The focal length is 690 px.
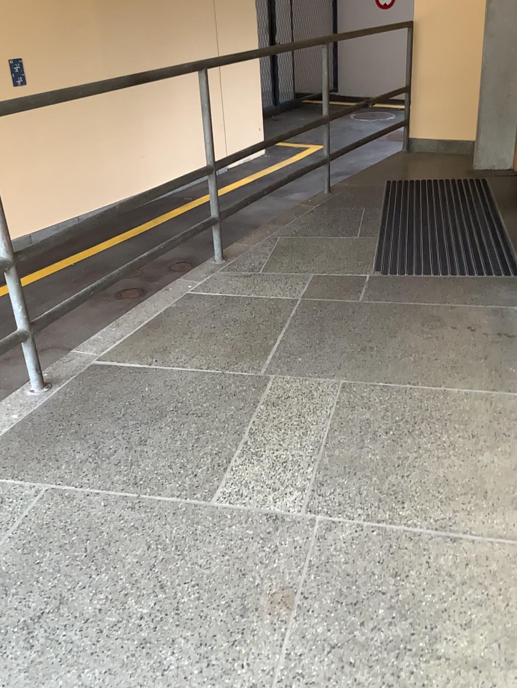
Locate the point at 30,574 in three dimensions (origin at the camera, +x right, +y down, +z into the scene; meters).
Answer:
(-0.53, 0.54, 1.64)

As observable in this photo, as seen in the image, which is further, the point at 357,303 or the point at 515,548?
the point at 357,303

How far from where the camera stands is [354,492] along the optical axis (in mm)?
1834

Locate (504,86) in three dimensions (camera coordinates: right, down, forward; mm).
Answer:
(1596, -1666, 4431)

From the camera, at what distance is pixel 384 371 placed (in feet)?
7.83

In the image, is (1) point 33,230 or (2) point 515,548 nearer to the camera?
(2) point 515,548

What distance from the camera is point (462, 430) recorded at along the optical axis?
2.05m

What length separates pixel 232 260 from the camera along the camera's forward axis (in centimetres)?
348

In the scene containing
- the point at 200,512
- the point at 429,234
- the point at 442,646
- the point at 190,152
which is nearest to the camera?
the point at 442,646

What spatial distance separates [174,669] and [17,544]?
57 centimetres

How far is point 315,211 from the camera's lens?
413 centimetres

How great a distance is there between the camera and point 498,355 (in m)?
2.43

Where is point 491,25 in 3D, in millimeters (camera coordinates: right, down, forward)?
(1489, -2038, 4360)

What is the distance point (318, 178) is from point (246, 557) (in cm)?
333

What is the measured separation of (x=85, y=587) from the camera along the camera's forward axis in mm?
1591

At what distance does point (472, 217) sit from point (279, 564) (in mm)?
2838

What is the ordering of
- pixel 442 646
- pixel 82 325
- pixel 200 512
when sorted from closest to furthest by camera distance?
pixel 442 646, pixel 200 512, pixel 82 325

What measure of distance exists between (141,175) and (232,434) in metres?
1.24

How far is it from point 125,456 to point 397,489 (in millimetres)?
785

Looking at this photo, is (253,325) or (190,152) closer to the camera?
(253,325)

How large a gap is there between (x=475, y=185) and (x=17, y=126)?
3204mm

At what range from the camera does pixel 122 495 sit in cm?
188

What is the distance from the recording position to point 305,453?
2.01m
